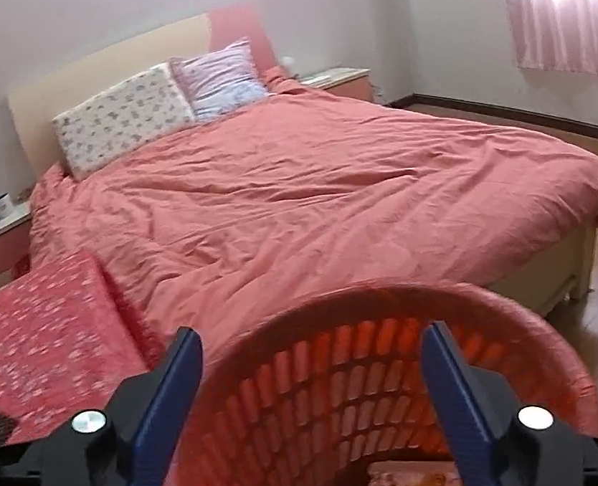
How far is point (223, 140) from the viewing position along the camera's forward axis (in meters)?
1.761

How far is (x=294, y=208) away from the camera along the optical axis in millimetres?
1073

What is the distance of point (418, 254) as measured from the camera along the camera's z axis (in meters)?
0.764

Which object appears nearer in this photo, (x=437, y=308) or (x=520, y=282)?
(x=437, y=308)

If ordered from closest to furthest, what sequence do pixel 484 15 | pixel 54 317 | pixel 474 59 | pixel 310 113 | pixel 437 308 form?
1. pixel 437 308
2. pixel 54 317
3. pixel 310 113
4. pixel 484 15
5. pixel 474 59

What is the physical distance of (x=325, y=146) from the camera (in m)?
1.398

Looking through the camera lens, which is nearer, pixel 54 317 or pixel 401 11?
pixel 54 317

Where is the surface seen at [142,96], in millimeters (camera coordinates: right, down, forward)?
(-776, -713, 2006)

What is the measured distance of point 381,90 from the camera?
2968mm

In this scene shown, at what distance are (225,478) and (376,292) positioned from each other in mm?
182

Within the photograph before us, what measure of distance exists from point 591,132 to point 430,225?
6.086 ft

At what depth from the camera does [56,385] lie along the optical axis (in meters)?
0.319

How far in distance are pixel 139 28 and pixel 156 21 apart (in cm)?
10.3

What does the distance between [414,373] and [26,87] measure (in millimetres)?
2274

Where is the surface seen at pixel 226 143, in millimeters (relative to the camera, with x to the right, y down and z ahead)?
(-290, -395, 1730)

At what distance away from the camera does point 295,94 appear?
2.130 metres

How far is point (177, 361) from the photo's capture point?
0.103 meters

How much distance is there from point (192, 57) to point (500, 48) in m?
1.783

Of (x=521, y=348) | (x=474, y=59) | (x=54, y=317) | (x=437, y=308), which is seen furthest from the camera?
(x=474, y=59)

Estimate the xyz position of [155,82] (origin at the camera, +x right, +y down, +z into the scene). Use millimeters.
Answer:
(-721, -796, 2037)

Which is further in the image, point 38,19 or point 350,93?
point 350,93

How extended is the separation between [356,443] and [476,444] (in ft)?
1.260

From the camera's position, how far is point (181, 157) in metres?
1.756
